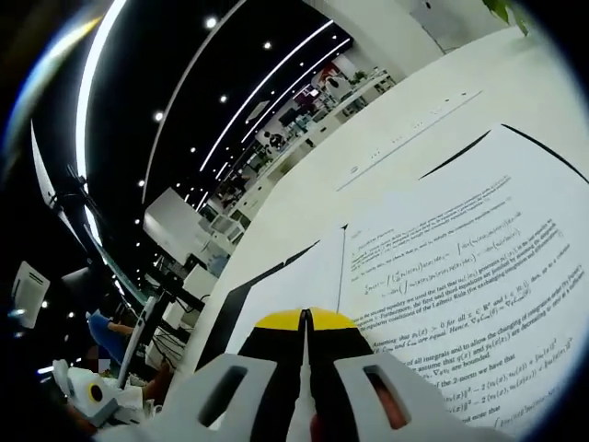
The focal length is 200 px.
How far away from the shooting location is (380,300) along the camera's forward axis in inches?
3.95

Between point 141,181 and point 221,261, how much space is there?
241.9 centimetres

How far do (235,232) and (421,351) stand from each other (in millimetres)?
3253

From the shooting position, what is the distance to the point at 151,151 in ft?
8.205

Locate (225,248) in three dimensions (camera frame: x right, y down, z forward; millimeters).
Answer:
(-1381, 415, 3311)

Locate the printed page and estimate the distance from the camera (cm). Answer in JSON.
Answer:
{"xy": [460, 277], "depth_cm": 6.8}

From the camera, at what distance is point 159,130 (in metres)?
2.203

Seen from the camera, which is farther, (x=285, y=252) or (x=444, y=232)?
(x=285, y=252)

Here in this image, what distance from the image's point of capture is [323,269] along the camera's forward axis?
0.562 feet

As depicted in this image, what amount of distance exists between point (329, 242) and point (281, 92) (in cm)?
650.6

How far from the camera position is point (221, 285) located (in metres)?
0.454

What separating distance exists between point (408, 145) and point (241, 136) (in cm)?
596.6

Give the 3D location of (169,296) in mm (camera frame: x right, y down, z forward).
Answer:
(-352, 192, 407)

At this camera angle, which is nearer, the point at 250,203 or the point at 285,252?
the point at 285,252

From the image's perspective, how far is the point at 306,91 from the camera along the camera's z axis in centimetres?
406.5

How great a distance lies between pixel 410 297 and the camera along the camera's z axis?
85 mm

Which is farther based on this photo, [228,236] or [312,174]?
[228,236]

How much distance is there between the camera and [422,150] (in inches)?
7.01
